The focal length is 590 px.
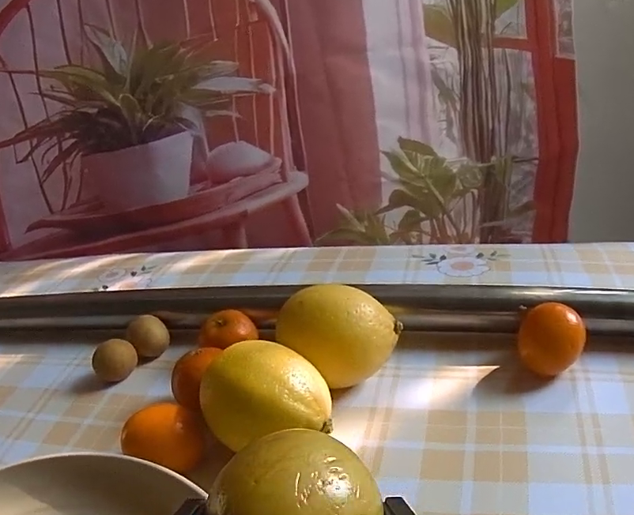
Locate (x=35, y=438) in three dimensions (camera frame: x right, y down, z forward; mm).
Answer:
(-162, 98, 298)

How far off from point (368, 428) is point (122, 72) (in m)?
0.559

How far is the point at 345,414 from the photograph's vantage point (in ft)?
0.946

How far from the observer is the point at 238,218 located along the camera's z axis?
0.782m

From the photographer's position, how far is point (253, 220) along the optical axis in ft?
2.605

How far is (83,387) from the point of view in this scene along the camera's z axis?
34.0 centimetres

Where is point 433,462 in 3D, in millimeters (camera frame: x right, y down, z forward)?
(53, 90, 249)

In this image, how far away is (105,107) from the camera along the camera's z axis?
2.205 ft

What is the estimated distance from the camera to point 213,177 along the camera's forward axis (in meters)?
0.751

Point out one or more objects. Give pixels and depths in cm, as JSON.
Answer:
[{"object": "lone mandarin", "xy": [551, 336], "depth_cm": 28.2}, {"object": "yellow-green lemon", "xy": [294, 514], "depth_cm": 10.9}, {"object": "plate", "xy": [45, 494], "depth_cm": 23.7}]

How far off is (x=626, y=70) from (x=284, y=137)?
2.852ft

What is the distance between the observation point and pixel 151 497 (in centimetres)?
22.4

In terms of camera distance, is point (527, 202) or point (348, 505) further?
point (527, 202)

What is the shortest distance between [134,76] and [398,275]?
439mm

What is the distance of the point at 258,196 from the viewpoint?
2.577 ft

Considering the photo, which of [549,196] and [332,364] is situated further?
[549,196]

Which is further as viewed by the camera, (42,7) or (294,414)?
(42,7)

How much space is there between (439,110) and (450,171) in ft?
0.312
